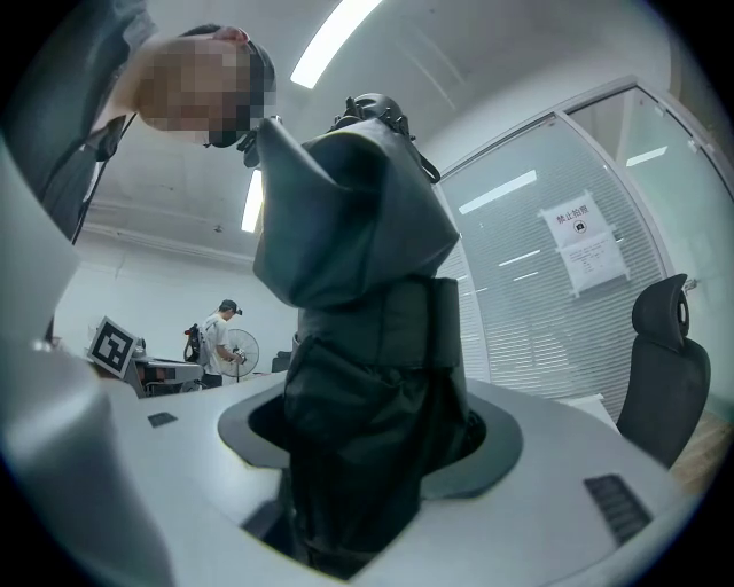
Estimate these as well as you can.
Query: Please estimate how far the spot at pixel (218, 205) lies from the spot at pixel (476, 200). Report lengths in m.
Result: About 3.74 m.
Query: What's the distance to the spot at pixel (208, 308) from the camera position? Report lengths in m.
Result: Close to 2.59 m.
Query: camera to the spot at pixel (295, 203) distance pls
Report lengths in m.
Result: Looks like 0.06 m.
